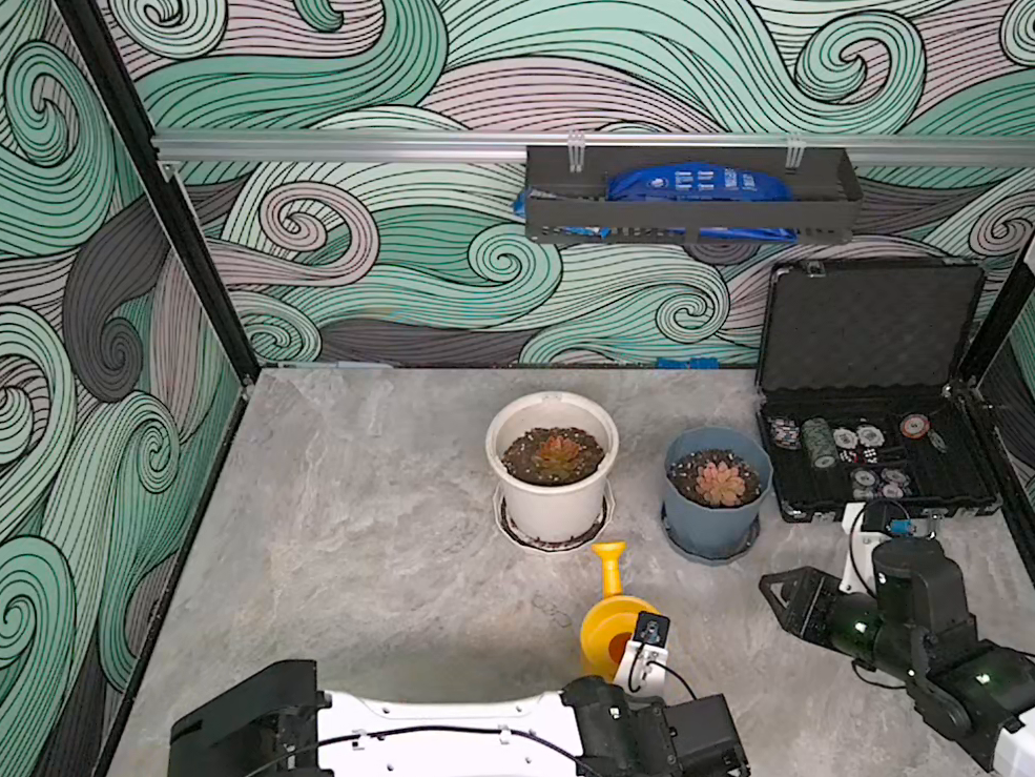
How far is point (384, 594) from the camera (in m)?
0.97
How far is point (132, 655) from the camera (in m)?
0.96
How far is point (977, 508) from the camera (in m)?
1.03
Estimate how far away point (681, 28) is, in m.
0.87
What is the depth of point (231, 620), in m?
0.95
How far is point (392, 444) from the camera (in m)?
1.14
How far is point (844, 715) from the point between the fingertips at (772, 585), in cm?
20.0
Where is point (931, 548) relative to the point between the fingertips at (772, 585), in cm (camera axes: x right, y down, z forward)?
8.7, -6.7, -18.0
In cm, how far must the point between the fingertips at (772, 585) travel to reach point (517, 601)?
32.8
